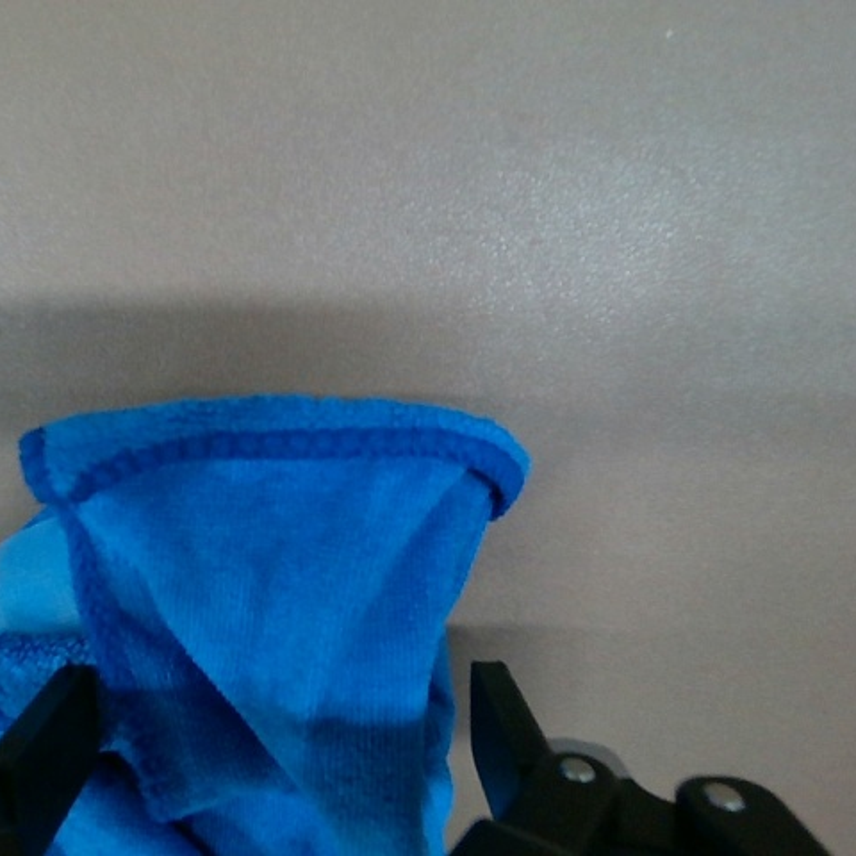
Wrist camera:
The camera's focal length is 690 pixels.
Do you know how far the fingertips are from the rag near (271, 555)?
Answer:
52 millimeters
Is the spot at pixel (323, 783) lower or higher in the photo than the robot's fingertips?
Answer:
lower
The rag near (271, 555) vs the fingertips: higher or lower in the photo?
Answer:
higher
